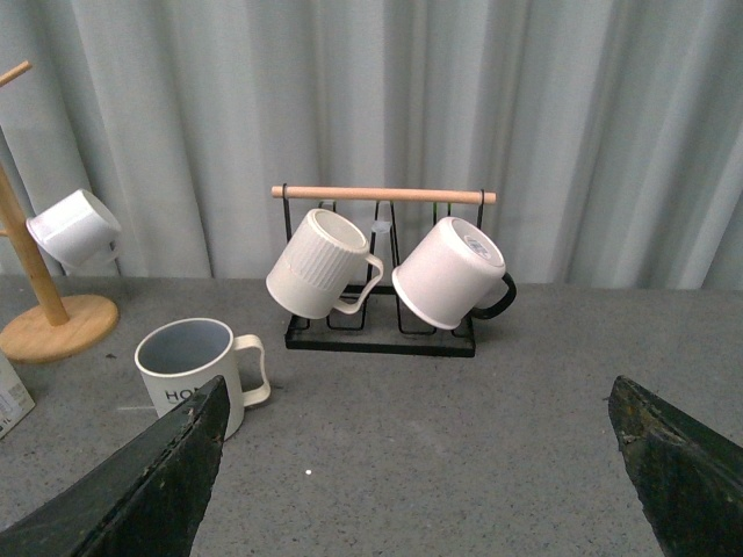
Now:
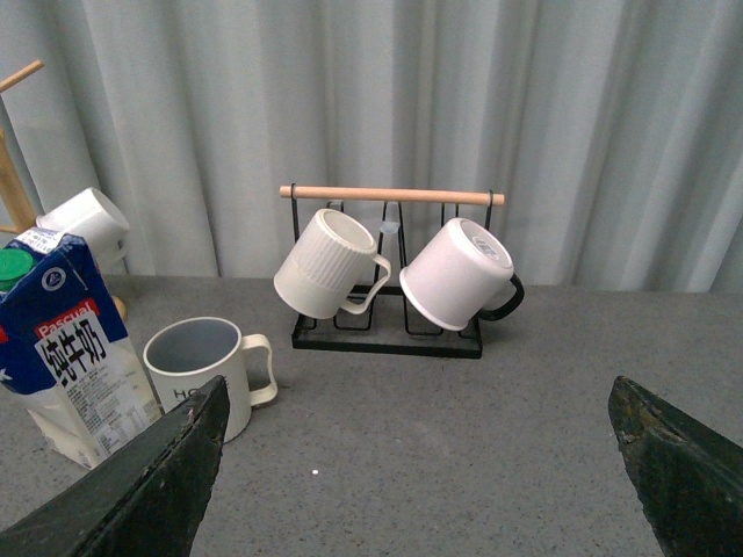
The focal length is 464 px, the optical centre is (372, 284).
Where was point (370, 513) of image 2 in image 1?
[364, 512]
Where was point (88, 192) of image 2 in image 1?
[79, 193]
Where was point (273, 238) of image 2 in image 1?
[266, 239]
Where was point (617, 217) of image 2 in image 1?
[608, 215]
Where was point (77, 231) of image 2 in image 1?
[68, 233]
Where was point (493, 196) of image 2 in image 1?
[485, 195]
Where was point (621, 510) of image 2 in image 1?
[613, 506]
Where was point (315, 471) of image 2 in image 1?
[308, 471]
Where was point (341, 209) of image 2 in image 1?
[333, 209]
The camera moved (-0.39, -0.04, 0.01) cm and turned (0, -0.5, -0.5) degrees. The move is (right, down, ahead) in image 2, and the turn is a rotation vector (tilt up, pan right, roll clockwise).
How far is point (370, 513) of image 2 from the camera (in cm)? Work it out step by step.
Same point in image 1: (364, 512)
Lens distortion: small
Without the rotation = (364, 512) rotated by (0, 0.5, 0.5) degrees = (366, 512)
Disparity in x = 366 - 370 = -4 px, too small to triangulate
Depth by eye: about 37.2 cm
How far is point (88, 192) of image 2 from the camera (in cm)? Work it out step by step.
Same point in image 1: (79, 193)
Lens distortion: small
Without the rotation = (79, 193) rotated by (0, 0.5, 0.5) degrees = (85, 191)
Disparity in x = 85 - 88 = -3 px, too small to triangulate
Depth by eye: about 52.1 cm
